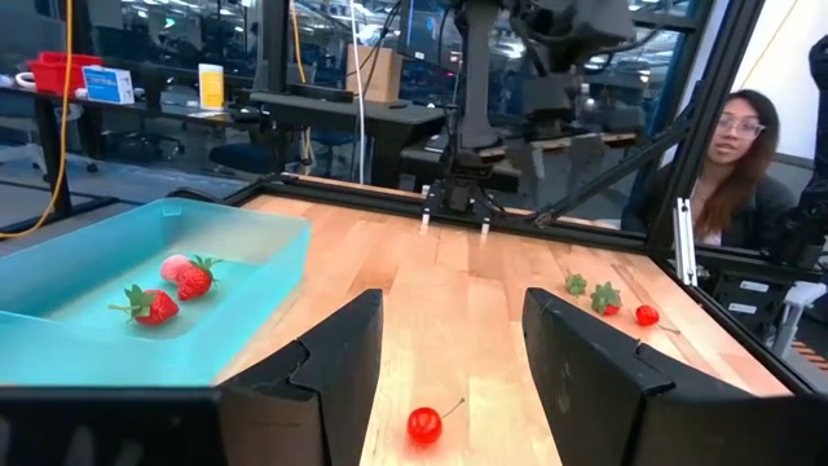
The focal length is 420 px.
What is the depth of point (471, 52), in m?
0.676
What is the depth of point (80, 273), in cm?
40.7
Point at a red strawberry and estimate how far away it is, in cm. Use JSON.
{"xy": [153, 308], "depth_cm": 36.9}
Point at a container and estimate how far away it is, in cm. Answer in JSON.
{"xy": [73, 343], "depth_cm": 27.0}
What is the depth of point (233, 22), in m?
3.449
